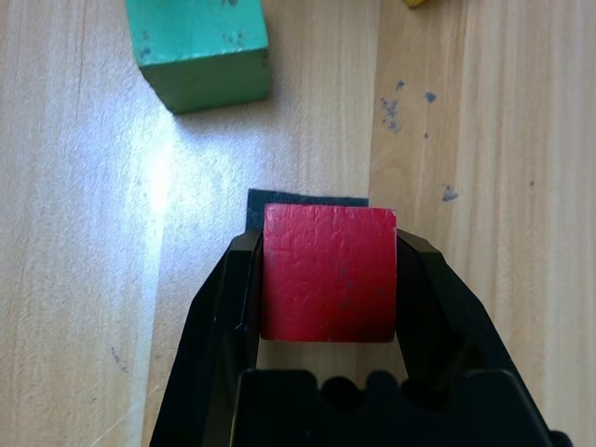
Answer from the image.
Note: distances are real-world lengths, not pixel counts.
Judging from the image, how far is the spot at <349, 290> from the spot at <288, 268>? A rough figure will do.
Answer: Roughly 0.02 m
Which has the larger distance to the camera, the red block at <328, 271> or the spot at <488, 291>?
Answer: The spot at <488, 291>
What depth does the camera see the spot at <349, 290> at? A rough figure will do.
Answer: Roughly 0.11 m
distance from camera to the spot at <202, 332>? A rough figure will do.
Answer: Roughly 0.08 m
